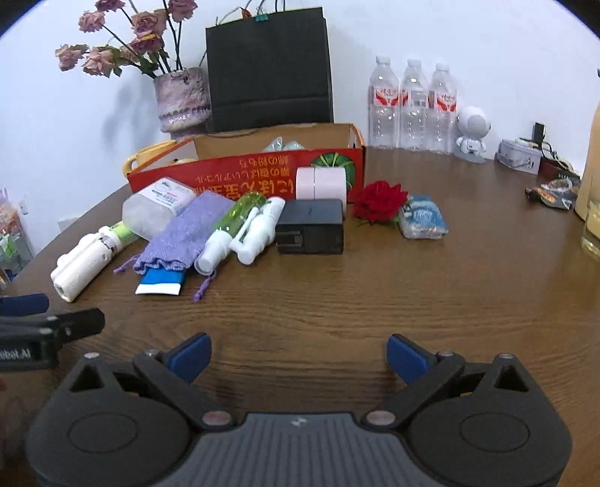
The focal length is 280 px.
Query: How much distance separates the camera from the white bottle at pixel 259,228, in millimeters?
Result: 241
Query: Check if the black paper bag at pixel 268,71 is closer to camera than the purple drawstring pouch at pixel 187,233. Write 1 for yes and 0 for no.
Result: 0
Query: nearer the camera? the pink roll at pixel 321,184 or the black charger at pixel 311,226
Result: black charger
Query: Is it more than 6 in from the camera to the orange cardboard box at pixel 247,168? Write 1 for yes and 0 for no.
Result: 1
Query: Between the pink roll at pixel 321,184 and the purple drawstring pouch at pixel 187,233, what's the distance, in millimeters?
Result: 136
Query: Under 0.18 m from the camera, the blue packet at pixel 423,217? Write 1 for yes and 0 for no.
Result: 0
